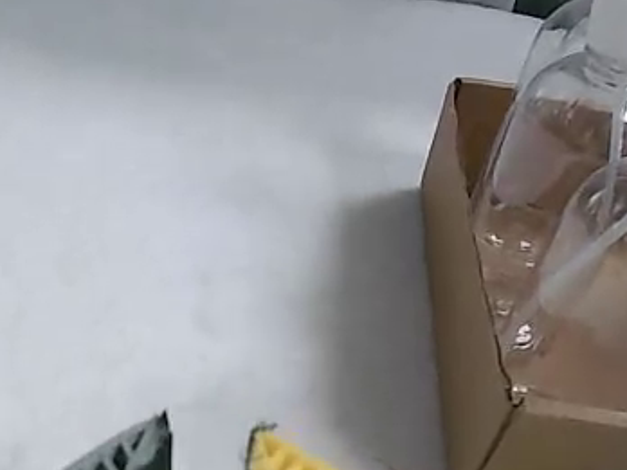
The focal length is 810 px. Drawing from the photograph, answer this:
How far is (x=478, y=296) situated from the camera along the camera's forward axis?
219 mm

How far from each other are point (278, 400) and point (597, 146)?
0.11m

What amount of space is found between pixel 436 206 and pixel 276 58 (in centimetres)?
13.1

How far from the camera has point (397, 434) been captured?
0.766 feet

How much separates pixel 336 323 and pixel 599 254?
9.1cm

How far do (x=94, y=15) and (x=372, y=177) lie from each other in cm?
15.9

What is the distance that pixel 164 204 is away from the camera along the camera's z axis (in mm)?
289

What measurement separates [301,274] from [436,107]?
12.7cm

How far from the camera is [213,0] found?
0.41 meters

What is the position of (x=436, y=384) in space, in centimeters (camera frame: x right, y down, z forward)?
(3.7, 4.5, 24.9)

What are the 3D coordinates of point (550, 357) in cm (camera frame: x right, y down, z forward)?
(6.3, 3.3, 22.4)

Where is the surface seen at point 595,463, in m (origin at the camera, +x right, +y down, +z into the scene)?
(0.066, 0.054, 0.197)

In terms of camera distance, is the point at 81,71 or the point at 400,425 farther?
the point at 81,71

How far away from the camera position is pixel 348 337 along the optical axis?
0.26m

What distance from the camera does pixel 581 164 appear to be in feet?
0.70

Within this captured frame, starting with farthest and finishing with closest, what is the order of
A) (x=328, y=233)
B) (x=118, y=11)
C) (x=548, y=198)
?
(x=118, y=11)
(x=328, y=233)
(x=548, y=198)

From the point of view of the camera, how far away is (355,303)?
0.882 ft

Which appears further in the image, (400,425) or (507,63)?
(507,63)

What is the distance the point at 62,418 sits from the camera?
0.709ft

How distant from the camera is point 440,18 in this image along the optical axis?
16.85 inches

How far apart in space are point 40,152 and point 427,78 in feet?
0.59

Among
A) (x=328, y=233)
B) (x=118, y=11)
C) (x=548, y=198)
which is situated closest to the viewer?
(x=548, y=198)

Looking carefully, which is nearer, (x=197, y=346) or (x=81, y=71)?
(x=197, y=346)
